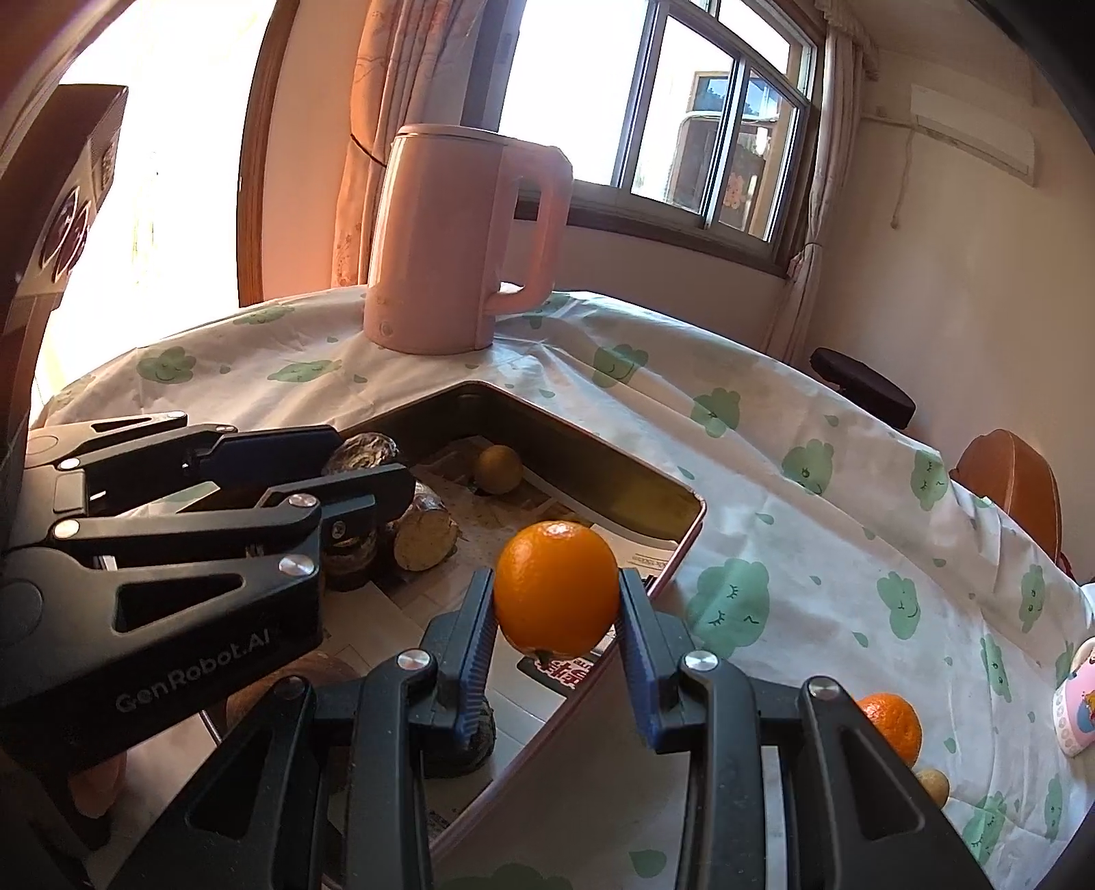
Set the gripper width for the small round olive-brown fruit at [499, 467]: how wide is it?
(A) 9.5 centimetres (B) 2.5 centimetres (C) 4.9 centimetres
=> B
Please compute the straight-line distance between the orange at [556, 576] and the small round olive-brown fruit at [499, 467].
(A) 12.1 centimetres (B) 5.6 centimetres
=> A
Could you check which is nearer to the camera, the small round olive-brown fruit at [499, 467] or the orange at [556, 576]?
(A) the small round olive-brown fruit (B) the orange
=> B
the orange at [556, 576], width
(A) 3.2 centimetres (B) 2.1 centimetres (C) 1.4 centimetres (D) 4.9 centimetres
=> A
